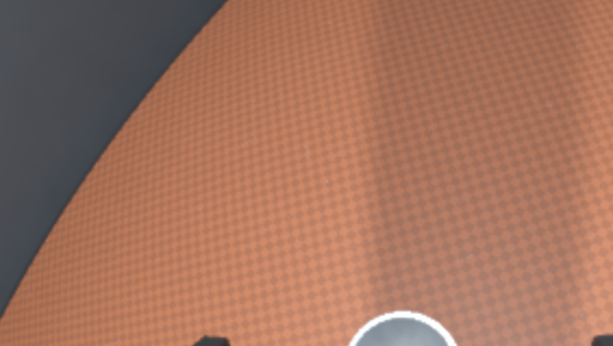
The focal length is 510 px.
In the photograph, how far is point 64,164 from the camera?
627 millimetres

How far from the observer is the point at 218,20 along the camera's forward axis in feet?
2.182

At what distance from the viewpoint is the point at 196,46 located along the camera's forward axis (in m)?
0.656

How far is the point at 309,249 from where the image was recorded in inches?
18.39

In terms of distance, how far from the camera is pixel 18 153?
22.35 inches

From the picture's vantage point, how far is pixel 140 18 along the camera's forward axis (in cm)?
62.4

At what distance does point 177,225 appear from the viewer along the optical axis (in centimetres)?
53.6

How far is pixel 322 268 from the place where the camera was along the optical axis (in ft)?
1.489

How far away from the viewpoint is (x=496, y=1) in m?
0.519
